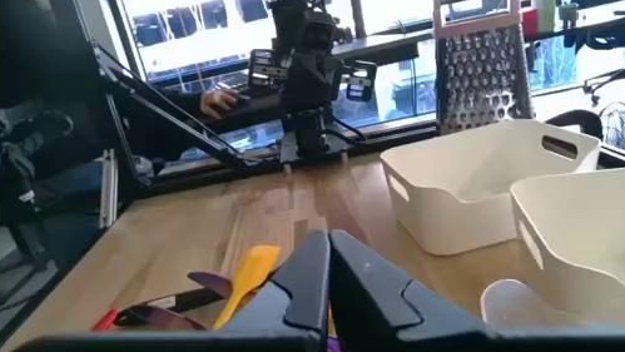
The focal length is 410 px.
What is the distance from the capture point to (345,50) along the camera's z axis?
1.23 m

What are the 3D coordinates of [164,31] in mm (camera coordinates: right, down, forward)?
(-1458, -1420, 3926)

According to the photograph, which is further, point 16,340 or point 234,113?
point 234,113

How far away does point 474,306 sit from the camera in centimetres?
34.4

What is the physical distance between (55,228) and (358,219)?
0.64 metres

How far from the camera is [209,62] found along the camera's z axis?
4.04m

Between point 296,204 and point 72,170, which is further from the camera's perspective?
point 72,170

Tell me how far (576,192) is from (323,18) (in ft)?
1.24

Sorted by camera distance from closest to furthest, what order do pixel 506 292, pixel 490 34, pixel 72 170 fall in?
pixel 506 292 < pixel 490 34 < pixel 72 170

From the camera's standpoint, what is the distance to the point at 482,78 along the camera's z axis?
58.8 cm

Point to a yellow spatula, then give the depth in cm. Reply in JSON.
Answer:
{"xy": [248, 273], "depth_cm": 40.2}

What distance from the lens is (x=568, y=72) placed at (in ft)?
11.73

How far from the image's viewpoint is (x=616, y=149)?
54.8cm

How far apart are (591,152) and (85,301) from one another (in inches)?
22.27

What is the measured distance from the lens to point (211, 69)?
405.8 cm

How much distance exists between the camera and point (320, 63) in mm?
557

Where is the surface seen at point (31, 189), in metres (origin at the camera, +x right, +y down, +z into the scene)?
(-0.572, 0.028, 0.797)

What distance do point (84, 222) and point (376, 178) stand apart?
21.29 inches
